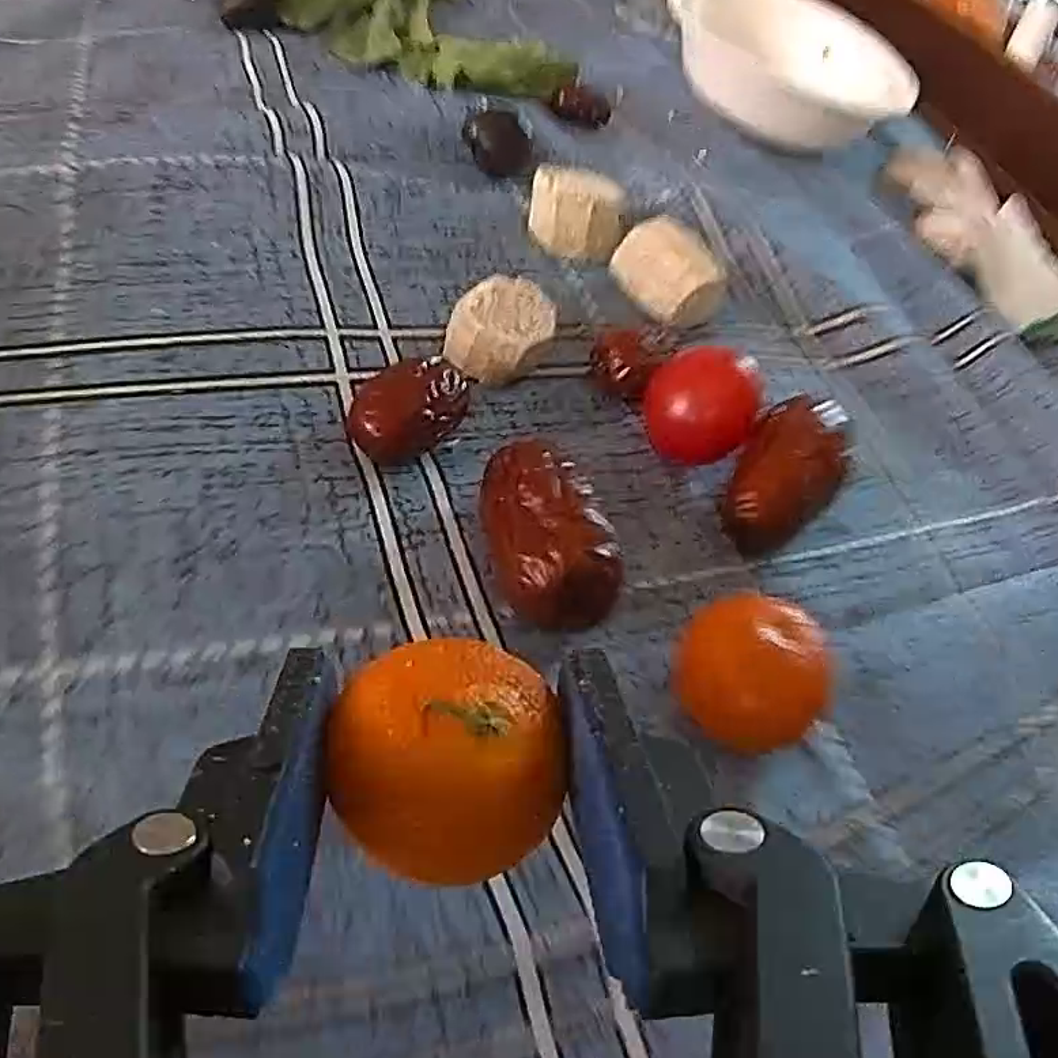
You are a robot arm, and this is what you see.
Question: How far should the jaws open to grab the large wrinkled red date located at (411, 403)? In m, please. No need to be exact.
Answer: About 0.02 metres.

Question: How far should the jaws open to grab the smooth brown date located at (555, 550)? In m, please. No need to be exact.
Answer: About 0.02 metres.

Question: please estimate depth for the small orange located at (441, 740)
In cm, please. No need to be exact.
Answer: About 10 centimetres.

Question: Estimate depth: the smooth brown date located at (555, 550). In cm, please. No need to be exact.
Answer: About 16 centimetres.

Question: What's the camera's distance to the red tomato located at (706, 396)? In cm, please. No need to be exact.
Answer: About 20 centimetres.

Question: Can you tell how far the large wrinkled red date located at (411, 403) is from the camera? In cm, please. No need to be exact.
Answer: About 19 centimetres.

